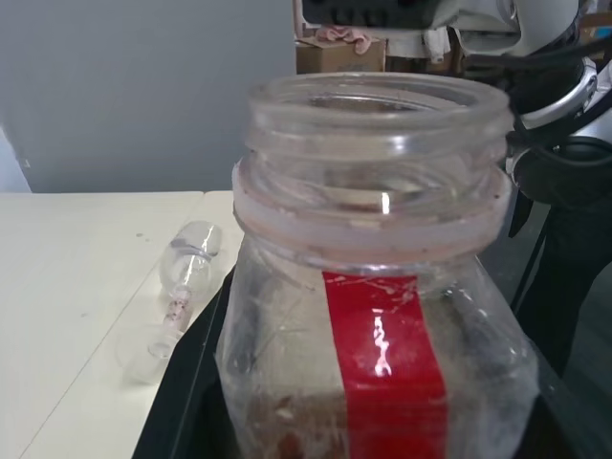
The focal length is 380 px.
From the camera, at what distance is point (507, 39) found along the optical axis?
0.21 m

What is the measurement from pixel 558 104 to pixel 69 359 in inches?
16.77

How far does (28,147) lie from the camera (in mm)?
664

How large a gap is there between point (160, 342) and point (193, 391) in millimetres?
262

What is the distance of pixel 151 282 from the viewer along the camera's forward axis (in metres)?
0.42

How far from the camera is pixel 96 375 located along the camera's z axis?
0.31 m

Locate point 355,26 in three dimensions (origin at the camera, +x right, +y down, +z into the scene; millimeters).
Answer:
(20, -84, 152)

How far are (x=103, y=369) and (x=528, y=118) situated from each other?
37.8 centimetres

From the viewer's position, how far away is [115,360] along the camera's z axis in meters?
0.32

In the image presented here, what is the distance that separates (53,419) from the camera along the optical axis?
10.95 inches

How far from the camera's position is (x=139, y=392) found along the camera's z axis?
0.29 m

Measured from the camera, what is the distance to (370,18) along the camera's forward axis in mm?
147

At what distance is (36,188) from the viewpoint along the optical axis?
70.4cm

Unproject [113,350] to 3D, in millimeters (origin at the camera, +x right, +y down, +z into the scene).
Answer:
(-173, 106, 334)

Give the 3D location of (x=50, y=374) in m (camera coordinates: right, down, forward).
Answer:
(-0.218, 0.121, 0.314)
